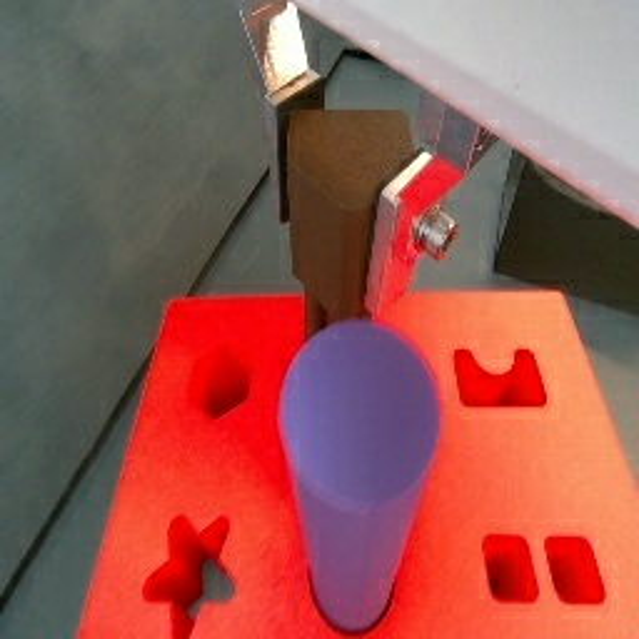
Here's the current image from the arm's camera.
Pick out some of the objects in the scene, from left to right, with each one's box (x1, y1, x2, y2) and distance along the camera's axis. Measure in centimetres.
1. red shape sorter board: [77, 292, 639, 639], 16.2 cm
2. purple cylinder: [280, 322, 439, 632], 8.0 cm
3. black box: [494, 152, 639, 315], 26.1 cm

